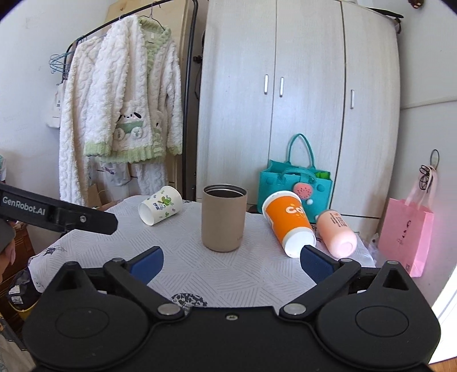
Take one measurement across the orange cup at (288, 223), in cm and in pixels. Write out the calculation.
Real size ≈ 7.0 cm
Opposite edges: (273, 232), (306, 214)
Size in the image = √((306 - 273)² + (232 - 214)²) = 38 px
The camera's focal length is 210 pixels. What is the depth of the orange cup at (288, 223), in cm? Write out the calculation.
Depth = focal length · real size / size in the image = 210 · 7.0 / 38 = 38.7 cm
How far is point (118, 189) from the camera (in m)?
1.362
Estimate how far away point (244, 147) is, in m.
0.996
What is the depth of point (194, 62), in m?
1.134
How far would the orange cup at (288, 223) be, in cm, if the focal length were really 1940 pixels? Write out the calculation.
Depth = focal length · real size / size in the image = 1940 · 7.0 / 38 = 357.4 cm
